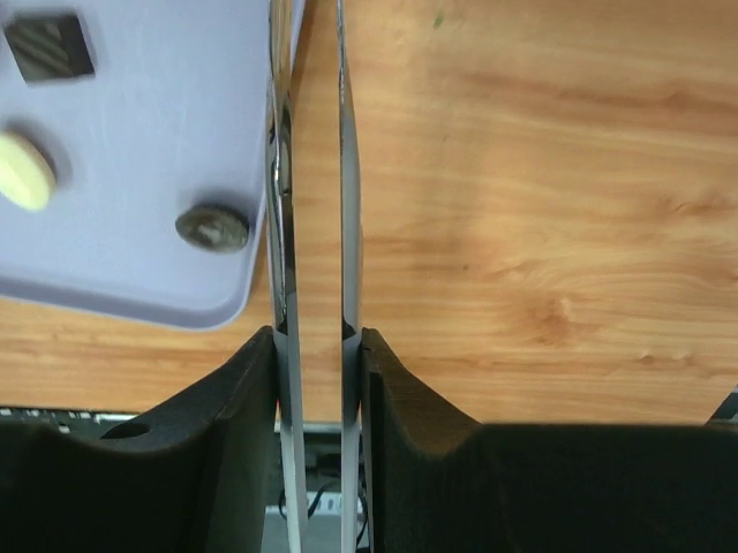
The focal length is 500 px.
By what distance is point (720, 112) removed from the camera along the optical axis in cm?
25.0

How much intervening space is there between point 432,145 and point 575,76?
7.2cm

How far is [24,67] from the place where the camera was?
19.7 cm

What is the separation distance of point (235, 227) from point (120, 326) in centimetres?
12.4

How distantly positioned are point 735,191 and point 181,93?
0.292m

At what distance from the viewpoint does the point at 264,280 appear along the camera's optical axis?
293mm

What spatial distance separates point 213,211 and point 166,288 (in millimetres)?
73

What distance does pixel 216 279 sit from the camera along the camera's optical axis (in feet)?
0.941

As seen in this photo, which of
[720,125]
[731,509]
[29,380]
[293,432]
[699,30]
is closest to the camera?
[731,509]

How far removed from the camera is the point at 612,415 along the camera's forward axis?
1.282ft

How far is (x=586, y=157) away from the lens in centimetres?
25.9

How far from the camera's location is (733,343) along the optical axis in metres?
0.349

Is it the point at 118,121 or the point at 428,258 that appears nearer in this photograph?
the point at 118,121

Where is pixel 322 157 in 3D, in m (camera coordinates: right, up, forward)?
(-0.024, 0.060, 0.250)

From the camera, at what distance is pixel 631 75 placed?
0.236 metres

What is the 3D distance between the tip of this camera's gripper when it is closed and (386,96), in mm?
136

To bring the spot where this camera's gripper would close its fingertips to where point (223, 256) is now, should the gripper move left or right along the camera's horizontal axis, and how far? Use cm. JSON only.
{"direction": "left", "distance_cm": 6.8}

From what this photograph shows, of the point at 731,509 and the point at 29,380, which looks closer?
the point at 731,509

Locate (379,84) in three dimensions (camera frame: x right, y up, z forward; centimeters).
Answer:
(0.5, 8.9, 23.1)

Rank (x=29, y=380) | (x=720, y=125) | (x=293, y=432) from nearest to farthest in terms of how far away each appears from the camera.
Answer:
(x=293, y=432), (x=720, y=125), (x=29, y=380)

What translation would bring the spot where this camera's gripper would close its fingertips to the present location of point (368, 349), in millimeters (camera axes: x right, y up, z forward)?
(15, 1, -27)

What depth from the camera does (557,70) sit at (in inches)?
9.14

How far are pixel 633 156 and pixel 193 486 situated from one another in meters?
0.271

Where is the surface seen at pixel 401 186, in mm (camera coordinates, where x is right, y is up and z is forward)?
(17, 48, 263)

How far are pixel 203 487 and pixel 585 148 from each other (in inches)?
9.90

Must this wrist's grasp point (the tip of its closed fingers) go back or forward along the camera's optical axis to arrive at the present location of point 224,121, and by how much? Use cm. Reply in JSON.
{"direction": "forward", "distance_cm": 8.4}

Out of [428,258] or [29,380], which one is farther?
[29,380]
